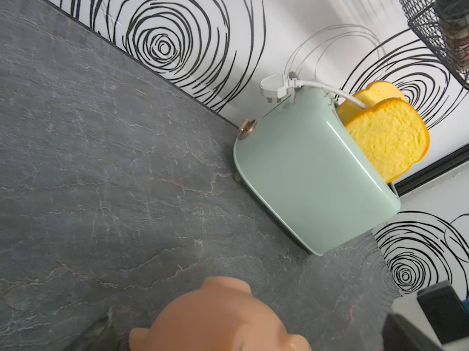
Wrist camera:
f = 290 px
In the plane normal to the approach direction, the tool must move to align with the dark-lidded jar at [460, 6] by 20.6cm to the right and 9.0cm up.
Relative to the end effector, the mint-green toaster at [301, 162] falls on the right.
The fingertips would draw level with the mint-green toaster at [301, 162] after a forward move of 27.9cm.
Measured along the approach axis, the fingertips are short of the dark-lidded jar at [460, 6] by 25.0cm.
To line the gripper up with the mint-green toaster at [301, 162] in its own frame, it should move 7.0cm to the right and 8.5cm down.
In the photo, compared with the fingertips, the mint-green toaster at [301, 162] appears higher.
